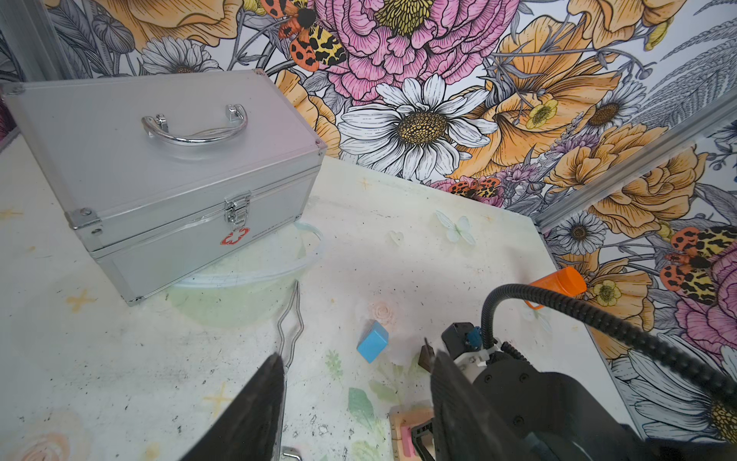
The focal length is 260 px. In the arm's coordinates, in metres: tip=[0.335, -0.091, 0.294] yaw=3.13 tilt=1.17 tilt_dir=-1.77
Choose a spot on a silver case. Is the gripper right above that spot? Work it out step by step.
Silver case: at (149, 197)
Going straight down, the gripper lands at: (260, 420)
Gap right in the picture ≈ -0.138 m
Gap up in the picture ≈ 0.133 m
Picture right, in the arm's axes = (cos(yaw), sin(yaw)) = (cos(3.13), sin(3.13)) = (-1.000, 0.012)
Picture up, in the arm's axes = (-sin(yaw), cos(yaw)) = (-0.012, -1.000)
Move = gap right * picture right + gap up * picture up = -0.138 * (-1.000, 0.012) + 0.133 * (-0.012, -1.000) = (0.136, -0.135) m
Target = tip + move = (0.335, -0.091) + (0.136, -0.135) = (0.471, -0.226) m
Distance to move = sqrt(0.136^2 + (-0.135)^2) = 0.192 m
Lined up (within 0.02 m)? 0.192 >= 0.02, so no
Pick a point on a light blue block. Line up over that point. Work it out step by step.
Light blue block: at (374, 341)
Going straight down, the gripper lands at: (260, 420)
Gap right in the picture ≈ 0.139 m
Gap up in the picture ≈ 0.088 m
Picture right, in the arm's axes = (cos(yaw), sin(yaw)) = (cos(3.13), sin(3.13)) = (-1.000, 0.012)
Picture up, in the arm's axes = (-sin(yaw), cos(yaw)) = (-0.012, -1.000)
Move = gap right * picture right + gap up * picture up = 0.139 * (-1.000, 0.012) + 0.088 * (-0.012, -1.000) = (-0.140, -0.086) m
Target = tip + move = (0.335, -0.091) + (-0.140, -0.086) = (0.195, -0.177) m
Distance to move = sqrt((-0.140)^2 + (-0.086)^2) = 0.164 m
Lined up already (within 0.02 m)? 0.164 >= 0.02, so no
